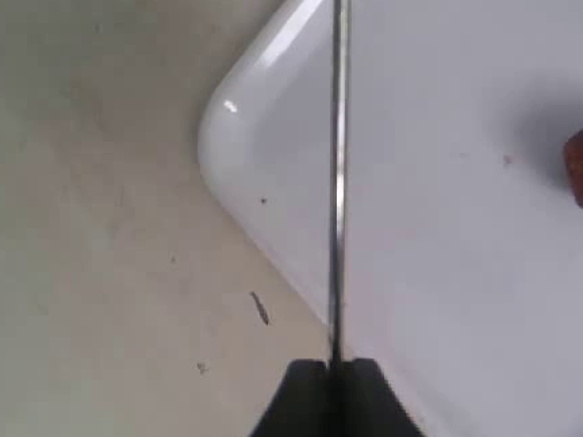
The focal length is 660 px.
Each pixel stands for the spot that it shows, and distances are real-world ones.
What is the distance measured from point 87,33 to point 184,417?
0.187 m

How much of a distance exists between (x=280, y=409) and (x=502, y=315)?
4.61 inches

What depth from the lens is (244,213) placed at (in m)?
0.247

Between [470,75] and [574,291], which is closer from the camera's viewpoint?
[574,291]

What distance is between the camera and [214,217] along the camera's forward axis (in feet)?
0.852

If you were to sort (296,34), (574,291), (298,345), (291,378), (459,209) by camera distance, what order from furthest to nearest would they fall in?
(296,34) → (298,345) → (459,209) → (574,291) → (291,378)

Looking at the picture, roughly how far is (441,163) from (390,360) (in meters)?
0.065

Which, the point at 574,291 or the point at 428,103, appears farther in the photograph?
the point at 428,103

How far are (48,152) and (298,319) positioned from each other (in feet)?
0.525

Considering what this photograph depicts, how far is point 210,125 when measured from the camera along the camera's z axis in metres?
0.260

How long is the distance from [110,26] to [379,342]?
20.1 cm

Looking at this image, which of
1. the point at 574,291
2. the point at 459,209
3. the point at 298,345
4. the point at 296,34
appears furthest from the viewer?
the point at 296,34

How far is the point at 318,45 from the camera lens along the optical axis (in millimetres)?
249

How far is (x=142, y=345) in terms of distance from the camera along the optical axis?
265 millimetres

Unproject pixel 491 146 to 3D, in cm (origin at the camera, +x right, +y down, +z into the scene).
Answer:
(6.3, -2.3, 20.7)

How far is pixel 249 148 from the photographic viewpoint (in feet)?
0.837

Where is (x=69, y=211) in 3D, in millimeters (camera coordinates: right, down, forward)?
(-98, -3, 303)

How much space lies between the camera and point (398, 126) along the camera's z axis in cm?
22.5

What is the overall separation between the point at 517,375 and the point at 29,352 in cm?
20.9

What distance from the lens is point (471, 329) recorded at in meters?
0.198

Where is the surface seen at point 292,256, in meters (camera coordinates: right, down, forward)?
(0.001, 0.013, 0.233)

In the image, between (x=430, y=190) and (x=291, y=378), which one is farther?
(x=430, y=190)

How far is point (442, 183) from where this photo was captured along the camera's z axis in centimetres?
21.2
